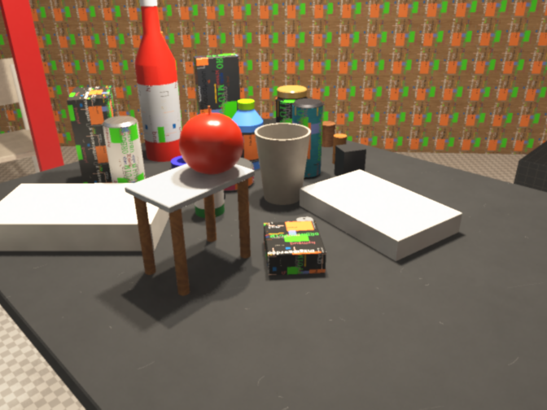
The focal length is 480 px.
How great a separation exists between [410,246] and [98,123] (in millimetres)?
516

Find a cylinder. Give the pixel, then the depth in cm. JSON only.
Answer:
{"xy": [328, 133], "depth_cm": 99.7}

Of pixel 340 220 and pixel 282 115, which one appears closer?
pixel 340 220

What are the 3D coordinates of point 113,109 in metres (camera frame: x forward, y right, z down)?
(0.828, -0.279, -0.167)

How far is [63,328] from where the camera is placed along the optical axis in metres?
0.504

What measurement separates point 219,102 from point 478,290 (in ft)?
2.256

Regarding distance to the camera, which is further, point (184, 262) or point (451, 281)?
point (451, 281)

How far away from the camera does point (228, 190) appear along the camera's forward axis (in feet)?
2.646

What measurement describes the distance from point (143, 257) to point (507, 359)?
16.11 inches

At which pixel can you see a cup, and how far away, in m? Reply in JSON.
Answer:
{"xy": [282, 160], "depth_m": 0.723}

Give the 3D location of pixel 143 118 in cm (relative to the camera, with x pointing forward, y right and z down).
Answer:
(91.7, -25.1, -16.7)

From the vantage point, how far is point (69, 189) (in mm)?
724

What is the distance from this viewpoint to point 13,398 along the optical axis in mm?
1553

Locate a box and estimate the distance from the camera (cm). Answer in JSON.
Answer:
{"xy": [294, 248], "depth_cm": 58.9}

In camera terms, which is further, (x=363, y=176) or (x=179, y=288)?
(x=363, y=176)

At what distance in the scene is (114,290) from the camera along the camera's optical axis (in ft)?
1.847

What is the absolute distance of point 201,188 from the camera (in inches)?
21.08

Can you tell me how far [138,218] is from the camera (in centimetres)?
55.8

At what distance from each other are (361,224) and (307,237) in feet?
0.282

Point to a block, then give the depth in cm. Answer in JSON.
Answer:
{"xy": [349, 159], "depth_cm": 83.2}

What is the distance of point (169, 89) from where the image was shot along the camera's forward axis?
891 millimetres
